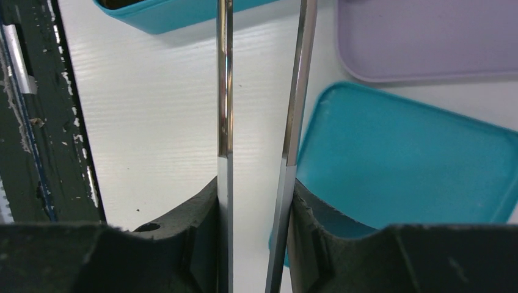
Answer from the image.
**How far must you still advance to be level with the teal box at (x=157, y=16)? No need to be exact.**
about 13 cm

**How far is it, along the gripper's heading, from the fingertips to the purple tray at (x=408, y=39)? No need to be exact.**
about 13 cm

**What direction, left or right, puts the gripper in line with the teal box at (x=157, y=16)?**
left

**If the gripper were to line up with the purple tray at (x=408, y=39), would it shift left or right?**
right

